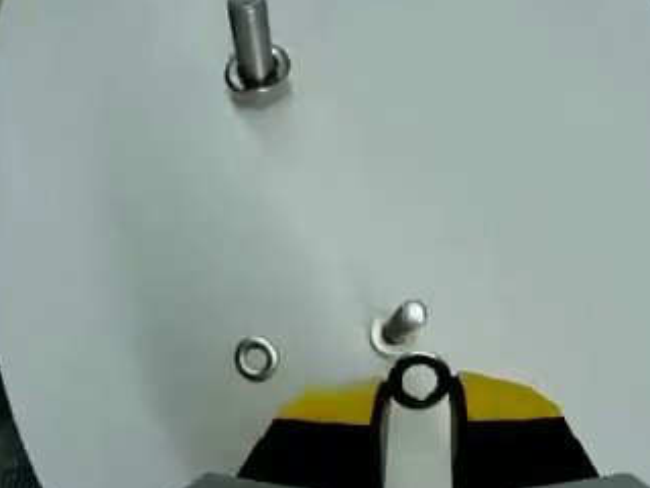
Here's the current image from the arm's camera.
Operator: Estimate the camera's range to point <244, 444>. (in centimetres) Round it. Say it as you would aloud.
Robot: Eighteen centimetres
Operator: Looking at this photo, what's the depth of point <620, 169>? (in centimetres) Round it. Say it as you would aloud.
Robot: Twenty-two centimetres
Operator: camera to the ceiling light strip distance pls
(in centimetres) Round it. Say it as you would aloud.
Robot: No ceiling light strip in this image
